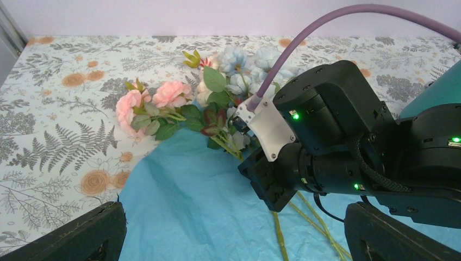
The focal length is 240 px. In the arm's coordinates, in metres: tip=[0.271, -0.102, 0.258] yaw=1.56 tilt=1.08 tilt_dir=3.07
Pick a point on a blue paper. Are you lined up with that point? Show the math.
Blue paper: at (199, 217)
Where the gripper would land if lowered straight down: below the image
Gap right in the image ≈ -0.025 m
Gap up in the image ≈ 0.072 m
Image right, in the arm's axes = (cos(yaw), sin(yaw)) = (cos(1.56), sin(1.56)) = (0.011, 1.000)
Image up, in the arm's axes = (-sin(yaw), cos(yaw)) = (-1.000, 0.011)
Move = gap right × image right + gap up × image up = -0.025 × (0.011, 1.000) + 0.072 × (-1.000, 0.011) = (-0.072, -0.024) m
New position = tip + move = (0.271, -0.102) + (-0.072, -0.024) = (0.199, -0.126) m
Distance to move = √((-0.072)² + (-0.024)²) = 0.076 m
Lined up (within 0.02 m)? 0.076 ≥ 0.02, so no
